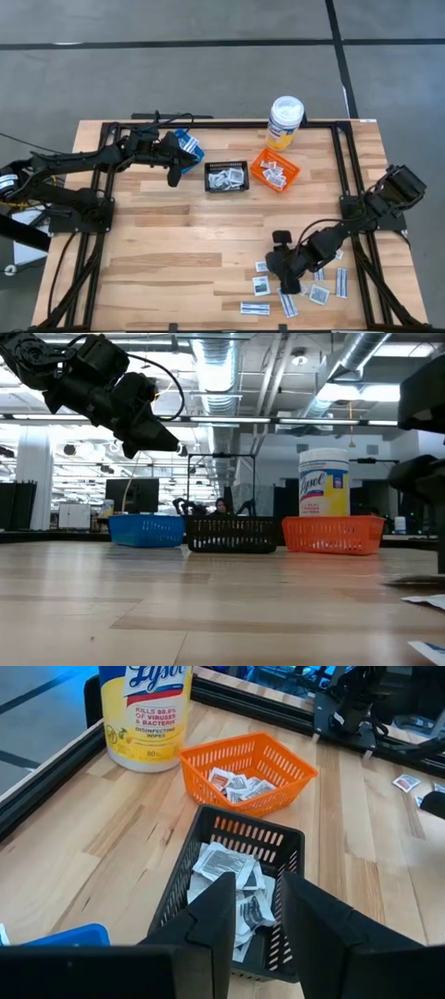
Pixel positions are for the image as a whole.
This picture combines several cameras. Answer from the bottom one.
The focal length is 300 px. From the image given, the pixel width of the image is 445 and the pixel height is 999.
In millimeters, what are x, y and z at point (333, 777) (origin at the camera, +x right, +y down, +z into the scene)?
(190, -94, 507)

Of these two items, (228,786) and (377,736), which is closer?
(228,786)

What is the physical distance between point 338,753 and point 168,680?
0.37 metres

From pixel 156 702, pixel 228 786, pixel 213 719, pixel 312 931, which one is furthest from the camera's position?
pixel 213 719

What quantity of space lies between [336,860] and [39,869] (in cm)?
33.1

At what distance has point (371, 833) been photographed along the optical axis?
0.42 m

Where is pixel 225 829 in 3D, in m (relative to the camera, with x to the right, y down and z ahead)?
(0.003, -0.003, 0.326)

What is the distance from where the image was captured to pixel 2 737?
1.80 m

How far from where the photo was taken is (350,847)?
39.4cm

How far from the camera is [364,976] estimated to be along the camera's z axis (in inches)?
2.03

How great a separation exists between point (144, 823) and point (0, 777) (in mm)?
1629

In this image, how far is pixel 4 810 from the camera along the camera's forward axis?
0.31m

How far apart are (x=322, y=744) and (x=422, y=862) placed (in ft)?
0.96

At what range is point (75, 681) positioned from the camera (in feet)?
8.06

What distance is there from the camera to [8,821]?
0.31m

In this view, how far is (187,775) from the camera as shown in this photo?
14.87 inches

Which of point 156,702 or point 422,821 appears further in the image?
point 422,821
